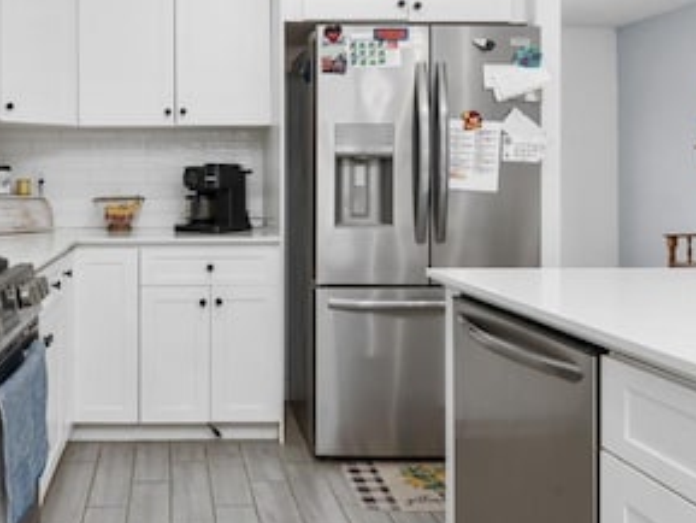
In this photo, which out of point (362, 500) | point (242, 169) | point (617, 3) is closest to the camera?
point (362, 500)

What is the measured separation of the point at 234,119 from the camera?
127 inches

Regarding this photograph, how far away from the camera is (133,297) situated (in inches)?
115

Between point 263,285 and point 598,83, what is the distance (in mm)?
6249

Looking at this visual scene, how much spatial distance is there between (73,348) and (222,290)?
0.68m

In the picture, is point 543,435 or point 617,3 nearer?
point 543,435

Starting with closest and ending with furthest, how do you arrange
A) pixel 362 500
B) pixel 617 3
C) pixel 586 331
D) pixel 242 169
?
pixel 586 331
pixel 362 500
pixel 242 169
pixel 617 3

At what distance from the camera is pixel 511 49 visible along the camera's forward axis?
121 inches

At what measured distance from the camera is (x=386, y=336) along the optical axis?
3068 mm

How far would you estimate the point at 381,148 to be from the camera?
2.97 m

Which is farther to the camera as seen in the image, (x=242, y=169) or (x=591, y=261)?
(x=591, y=261)

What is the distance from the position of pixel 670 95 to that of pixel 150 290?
6165 mm

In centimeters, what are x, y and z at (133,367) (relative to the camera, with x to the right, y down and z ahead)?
(-93, 46, 295)

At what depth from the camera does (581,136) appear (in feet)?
26.8

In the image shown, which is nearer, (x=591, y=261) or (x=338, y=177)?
(x=338, y=177)

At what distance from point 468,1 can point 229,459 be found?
86.2 inches

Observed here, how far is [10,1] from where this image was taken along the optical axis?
271 centimetres

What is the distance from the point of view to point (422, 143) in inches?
117

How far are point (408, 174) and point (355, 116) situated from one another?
322mm

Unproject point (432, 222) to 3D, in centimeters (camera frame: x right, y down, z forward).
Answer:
(32, -17, 304)

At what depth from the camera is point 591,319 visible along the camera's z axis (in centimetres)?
138

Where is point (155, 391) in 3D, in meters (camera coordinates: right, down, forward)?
(-0.84, 0.56, 2.99)

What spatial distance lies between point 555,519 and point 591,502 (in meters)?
0.13
